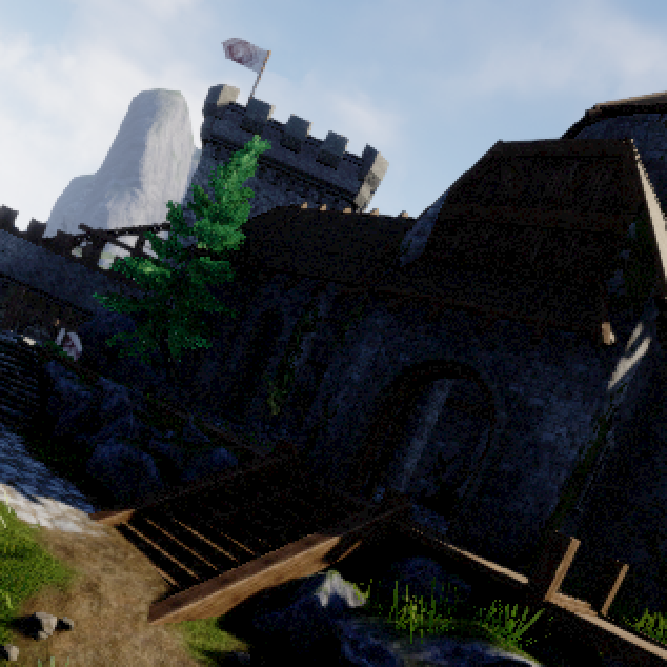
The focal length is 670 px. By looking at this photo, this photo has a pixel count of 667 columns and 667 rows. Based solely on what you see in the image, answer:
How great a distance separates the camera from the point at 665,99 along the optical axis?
66.5 ft

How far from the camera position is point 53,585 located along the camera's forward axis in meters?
8.24

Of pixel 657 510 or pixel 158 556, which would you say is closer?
pixel 158 556

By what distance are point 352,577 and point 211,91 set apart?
127 ft

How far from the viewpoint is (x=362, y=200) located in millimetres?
44840

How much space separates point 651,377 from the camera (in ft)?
52.8

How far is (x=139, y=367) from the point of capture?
74.5ft

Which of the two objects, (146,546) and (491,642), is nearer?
(491,642)

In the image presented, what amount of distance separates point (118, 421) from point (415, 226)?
8.90m

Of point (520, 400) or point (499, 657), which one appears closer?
point (499, 657)

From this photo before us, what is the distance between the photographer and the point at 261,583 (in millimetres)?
10015

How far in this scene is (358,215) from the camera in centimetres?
2608

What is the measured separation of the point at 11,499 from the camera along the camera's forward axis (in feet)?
33.3

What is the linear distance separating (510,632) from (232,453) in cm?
706

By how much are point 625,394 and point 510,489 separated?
3.31 metres

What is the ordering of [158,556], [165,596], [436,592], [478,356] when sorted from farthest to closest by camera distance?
[478,356]
[436,592]
[158,556]
[165,596]

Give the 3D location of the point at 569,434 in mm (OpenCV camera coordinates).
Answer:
(4565, 2104, 13916)

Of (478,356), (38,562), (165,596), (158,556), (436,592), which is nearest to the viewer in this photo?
(38,562)

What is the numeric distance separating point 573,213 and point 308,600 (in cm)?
1040

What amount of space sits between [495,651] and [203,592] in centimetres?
419

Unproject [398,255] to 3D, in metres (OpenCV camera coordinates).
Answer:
(1.54, -1.80, 18.19)

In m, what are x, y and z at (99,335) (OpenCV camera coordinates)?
(-8.43, 0.12, 23.70)

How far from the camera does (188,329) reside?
22.4m
